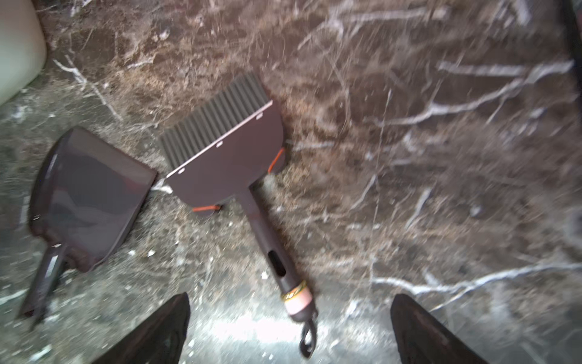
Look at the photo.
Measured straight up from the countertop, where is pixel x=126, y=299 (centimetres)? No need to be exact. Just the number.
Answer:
0
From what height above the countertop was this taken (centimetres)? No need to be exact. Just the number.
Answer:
23
